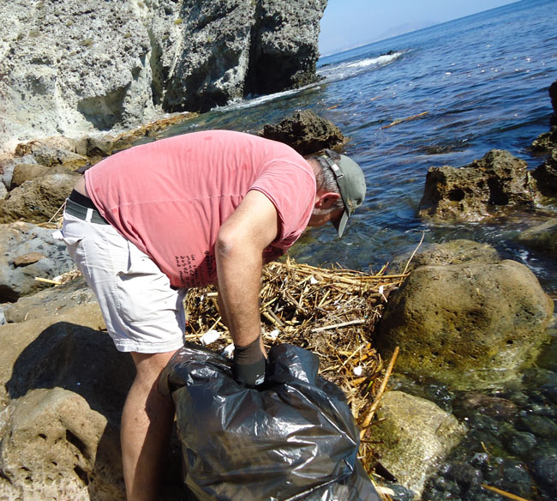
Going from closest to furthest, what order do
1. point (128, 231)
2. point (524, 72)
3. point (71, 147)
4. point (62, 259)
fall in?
1. point (128, 231)
2. point (62, 259)
3. point (524, 72)
4. point (71, 147)

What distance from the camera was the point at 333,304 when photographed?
3834 millimetres

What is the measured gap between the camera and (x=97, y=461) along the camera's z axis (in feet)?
7.57

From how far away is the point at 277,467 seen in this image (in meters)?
1.72

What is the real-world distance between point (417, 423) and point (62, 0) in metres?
29.1

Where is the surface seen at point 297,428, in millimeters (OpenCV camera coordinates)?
(80, 735, 1770)

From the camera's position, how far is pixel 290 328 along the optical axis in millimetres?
3645

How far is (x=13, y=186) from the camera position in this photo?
12594mm

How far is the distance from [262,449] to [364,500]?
0.55 metres

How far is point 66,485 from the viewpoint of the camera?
2330 mm

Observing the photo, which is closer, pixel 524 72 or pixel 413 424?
pixel 413 424

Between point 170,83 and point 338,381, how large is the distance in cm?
3189

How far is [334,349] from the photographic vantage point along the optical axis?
3316 mm

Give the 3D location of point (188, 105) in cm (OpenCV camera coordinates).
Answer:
(-656, -1058, 3138)

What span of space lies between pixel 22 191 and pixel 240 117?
49.0 ft

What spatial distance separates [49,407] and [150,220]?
47.3 inches

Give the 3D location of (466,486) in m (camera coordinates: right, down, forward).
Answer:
(1.00, 1.25, 2.27)

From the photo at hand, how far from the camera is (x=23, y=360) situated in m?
2.96

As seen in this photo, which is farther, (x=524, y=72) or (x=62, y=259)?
(x=524, y=72)

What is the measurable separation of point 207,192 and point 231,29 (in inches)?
1225

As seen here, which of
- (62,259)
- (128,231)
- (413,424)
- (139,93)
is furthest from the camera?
(139,93)

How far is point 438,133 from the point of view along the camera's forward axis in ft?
37.2

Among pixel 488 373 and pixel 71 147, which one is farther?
pixel 71 147
